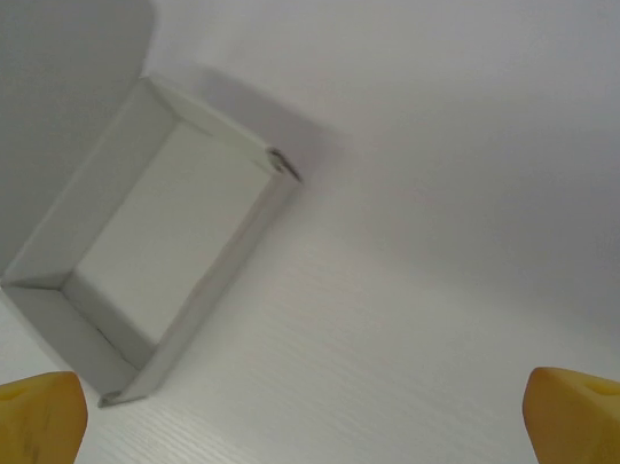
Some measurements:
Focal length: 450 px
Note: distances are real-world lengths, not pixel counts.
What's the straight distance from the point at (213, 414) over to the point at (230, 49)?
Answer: 8.8 inches
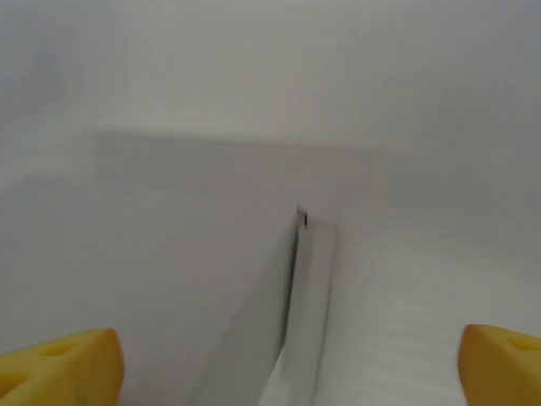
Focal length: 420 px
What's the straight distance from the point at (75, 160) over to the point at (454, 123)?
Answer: 8.2 inches
